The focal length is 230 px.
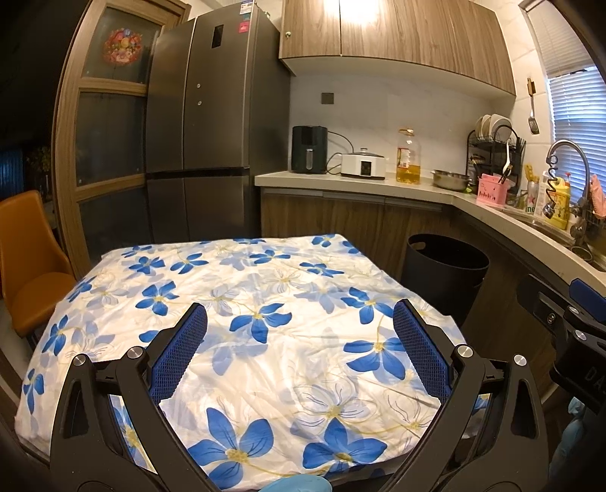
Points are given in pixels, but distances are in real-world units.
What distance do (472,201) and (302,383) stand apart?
957mm

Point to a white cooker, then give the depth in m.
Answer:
(363,164), 1.191 m

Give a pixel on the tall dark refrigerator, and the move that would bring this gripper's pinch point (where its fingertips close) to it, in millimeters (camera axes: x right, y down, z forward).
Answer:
(212, 125), offset (-417, -584, 808)

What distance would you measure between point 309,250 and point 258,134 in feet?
2.442

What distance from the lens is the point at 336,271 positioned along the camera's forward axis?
527mm

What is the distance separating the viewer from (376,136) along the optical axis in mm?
1395

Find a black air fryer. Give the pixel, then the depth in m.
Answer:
[308, 149], 1.282 m

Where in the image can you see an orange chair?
[26,257]

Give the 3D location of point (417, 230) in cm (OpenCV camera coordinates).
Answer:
(56.7, -5.0, 101.6)

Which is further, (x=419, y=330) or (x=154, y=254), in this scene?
(x=154, y=254)

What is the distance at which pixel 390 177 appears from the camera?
4.550ft

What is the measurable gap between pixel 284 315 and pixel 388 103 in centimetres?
154.9

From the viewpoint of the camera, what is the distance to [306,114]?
1.457 metres

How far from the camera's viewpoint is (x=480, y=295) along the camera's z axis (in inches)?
23.85

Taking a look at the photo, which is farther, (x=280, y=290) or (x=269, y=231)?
(x=269, y=231)

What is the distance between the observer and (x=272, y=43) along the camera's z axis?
96.9cm

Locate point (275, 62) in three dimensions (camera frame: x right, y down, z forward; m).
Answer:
(-0.150, -1.054, 1.056)

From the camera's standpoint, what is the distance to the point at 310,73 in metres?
1.311

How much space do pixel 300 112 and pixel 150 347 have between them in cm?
168.7

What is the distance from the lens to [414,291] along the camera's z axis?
45.7 centimetres

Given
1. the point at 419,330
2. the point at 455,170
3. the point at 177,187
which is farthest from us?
the point at 455,170
